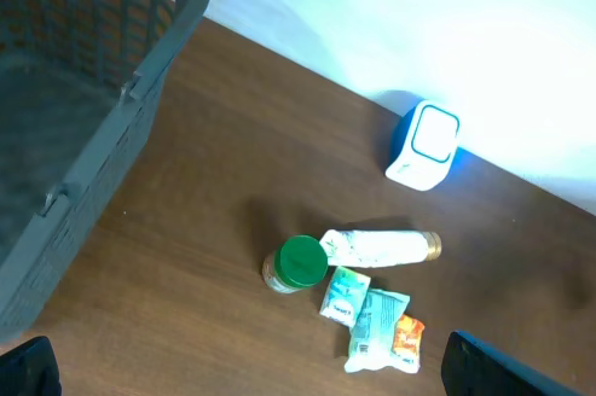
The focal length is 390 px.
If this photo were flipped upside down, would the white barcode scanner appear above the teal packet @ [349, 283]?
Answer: No
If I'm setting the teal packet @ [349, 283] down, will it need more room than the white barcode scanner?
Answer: No
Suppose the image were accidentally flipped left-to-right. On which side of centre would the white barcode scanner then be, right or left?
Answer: Left
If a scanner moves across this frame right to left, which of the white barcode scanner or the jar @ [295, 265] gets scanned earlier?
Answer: The white barcode scanner
